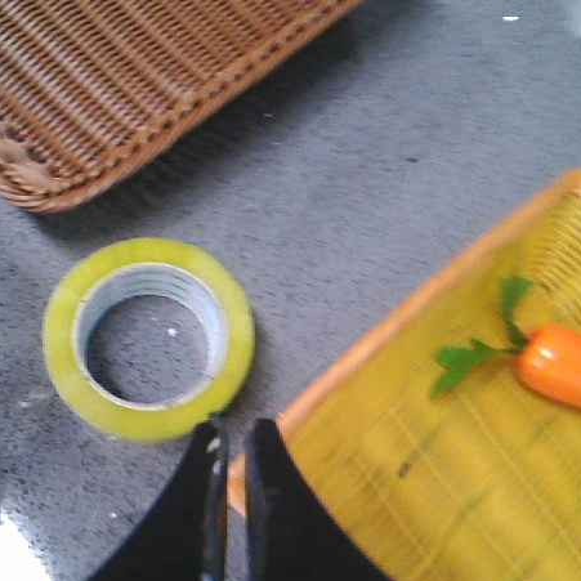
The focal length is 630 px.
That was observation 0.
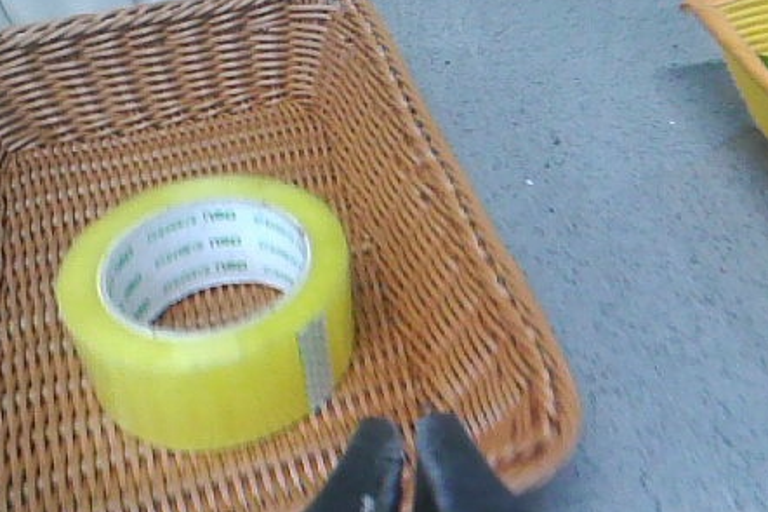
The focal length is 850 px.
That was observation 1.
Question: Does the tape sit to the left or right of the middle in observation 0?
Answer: left

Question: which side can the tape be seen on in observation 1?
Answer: left

